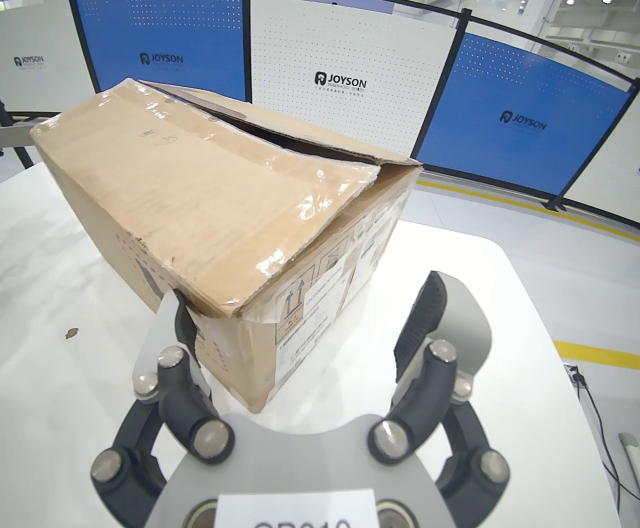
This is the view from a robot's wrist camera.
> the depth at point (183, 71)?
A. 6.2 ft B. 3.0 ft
A
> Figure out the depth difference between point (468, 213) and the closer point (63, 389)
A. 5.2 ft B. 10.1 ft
A
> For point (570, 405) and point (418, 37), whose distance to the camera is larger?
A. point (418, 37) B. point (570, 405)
A
